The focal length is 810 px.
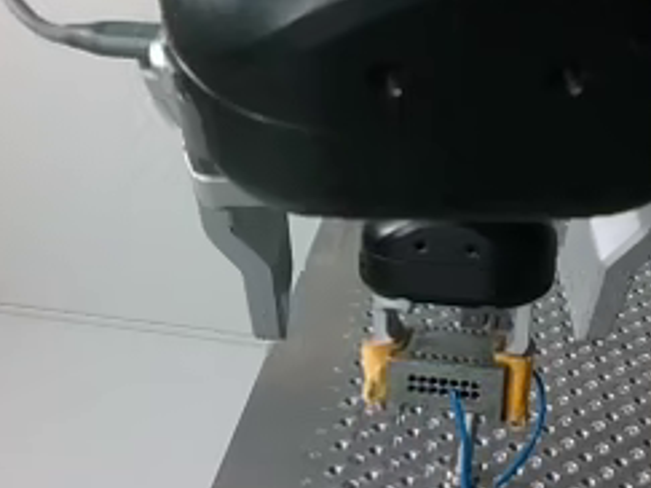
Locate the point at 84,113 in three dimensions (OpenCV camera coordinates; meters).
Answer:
(-0.428, -0.231, 1.486)

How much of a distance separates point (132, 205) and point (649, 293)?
112.8cm

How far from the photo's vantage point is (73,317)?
67.94 inches

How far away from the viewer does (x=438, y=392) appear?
32.7 cm

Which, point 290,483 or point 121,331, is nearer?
point 290,483

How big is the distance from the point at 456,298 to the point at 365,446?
186 mm

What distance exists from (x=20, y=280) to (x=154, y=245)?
313 millimetres

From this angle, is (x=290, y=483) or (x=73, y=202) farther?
(x=73, y=202)

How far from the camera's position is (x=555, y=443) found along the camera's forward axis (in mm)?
469

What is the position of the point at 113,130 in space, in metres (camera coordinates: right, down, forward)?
(-0.379, -0.204, 1.492)

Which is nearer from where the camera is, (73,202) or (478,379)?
(478,379)

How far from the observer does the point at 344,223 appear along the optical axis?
703 mm

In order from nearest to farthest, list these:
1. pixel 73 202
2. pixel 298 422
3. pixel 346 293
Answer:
pixel 298 422
pixel 346 293
pixel 73 202

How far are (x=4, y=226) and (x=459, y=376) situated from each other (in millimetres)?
1487

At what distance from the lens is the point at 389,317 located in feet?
1.110

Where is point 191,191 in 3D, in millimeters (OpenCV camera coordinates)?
(-248, -97, 1529)

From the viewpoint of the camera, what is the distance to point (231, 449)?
1.497 feet

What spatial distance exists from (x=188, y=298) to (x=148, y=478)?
1.319 ft

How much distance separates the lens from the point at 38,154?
1.543 meters

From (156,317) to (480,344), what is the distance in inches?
55.87

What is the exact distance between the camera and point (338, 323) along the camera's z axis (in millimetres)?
570

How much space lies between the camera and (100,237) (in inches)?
63.46

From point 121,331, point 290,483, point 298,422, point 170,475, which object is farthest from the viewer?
point 121,331
